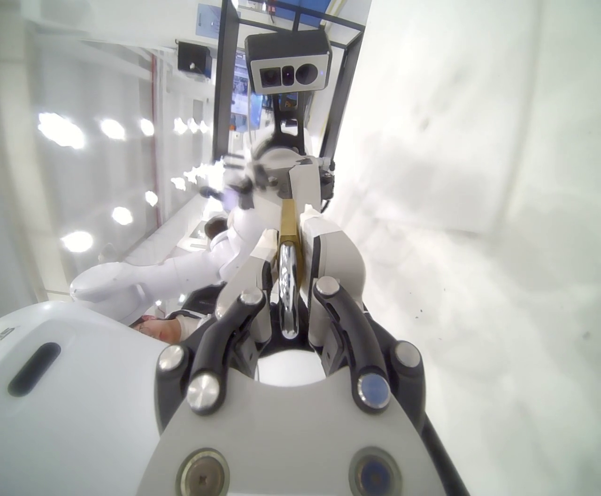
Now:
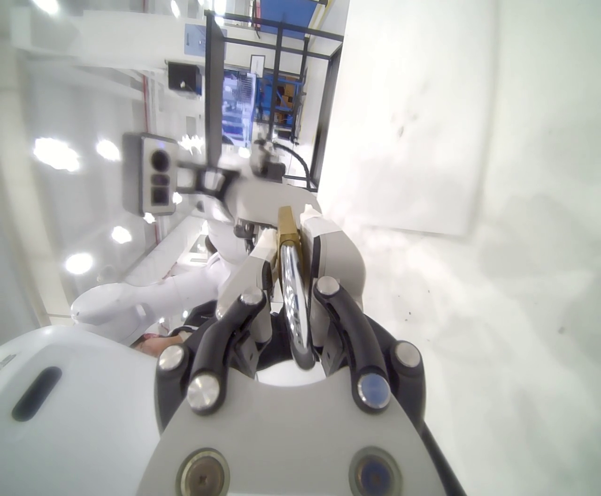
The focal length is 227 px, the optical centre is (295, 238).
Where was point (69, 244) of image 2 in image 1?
[70, 222]
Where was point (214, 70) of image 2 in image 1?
[226, 52]
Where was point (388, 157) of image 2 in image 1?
[407, 151]
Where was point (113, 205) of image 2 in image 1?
[116, 185]
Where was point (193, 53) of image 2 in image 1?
[204, 34]
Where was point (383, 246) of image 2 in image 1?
[396, 242]
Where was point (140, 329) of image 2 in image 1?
[139, 310]
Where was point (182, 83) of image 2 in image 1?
[191, 65]
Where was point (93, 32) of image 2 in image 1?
[104, 7]
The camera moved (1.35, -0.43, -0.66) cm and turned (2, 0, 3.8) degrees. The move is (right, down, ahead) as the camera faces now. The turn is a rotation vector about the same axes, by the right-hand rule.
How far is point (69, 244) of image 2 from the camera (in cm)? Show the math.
Match in image 1: (70, 222)
Lens distortion: too large to triangulate
Estimated depth ≈ 377.0 cm
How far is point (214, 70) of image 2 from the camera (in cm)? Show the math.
Match in image 1: (226, 52)
Lens distortion: too large to triangulate
Estimated depth ≈ 112.0 cm
